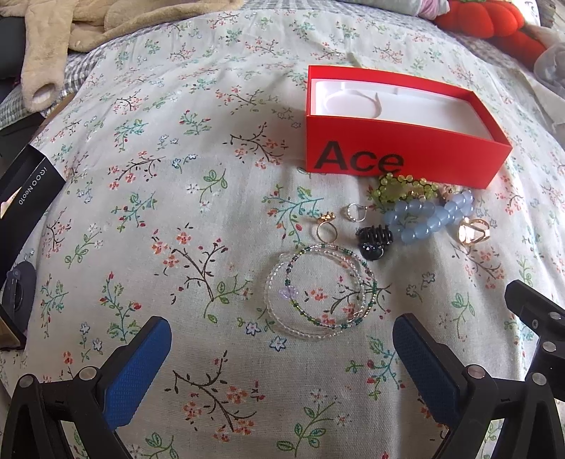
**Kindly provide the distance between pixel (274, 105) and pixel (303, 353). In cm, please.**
I'd say 24.0 centimeters.

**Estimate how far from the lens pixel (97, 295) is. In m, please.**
It's 0.156 meters away.

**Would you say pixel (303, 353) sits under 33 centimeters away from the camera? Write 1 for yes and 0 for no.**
1

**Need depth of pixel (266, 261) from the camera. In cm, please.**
Around 17.5 centimeters.

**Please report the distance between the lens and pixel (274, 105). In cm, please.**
Approximately 25.3 centimeters.

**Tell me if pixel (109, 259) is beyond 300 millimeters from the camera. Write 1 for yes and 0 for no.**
0

